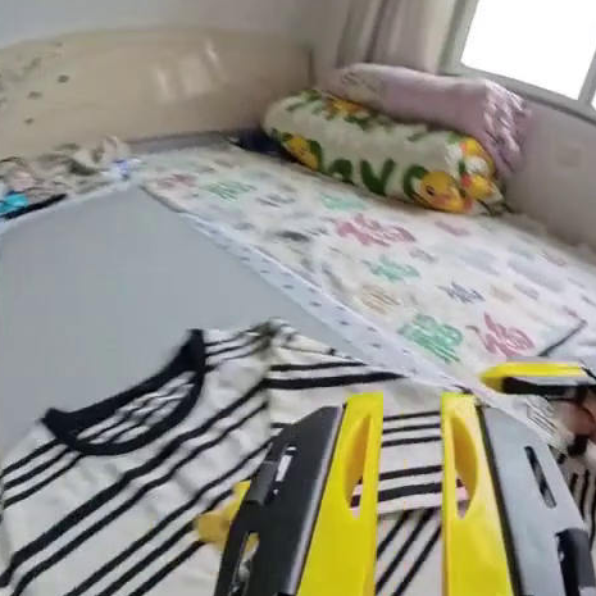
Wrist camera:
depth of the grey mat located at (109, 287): 0.846 m.
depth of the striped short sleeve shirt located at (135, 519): 0.377 m.
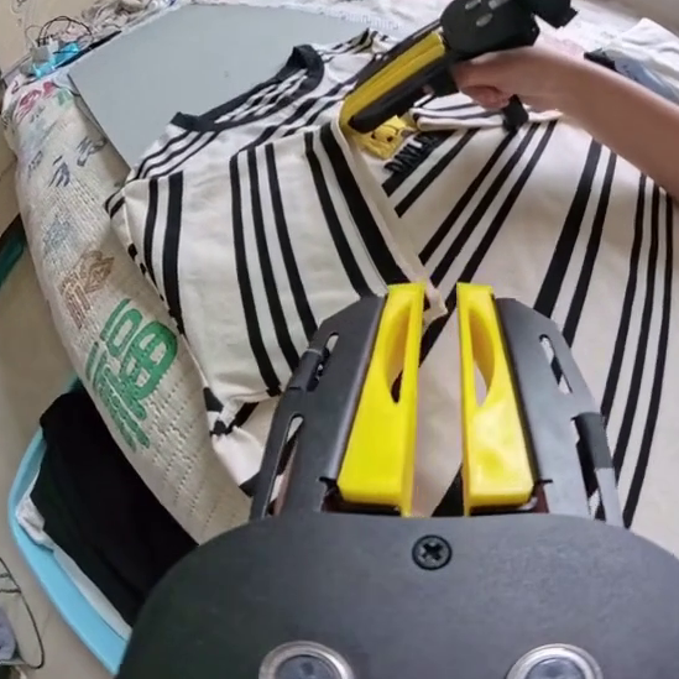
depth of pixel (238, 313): 0.337 m.
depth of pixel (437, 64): 0.249 m.
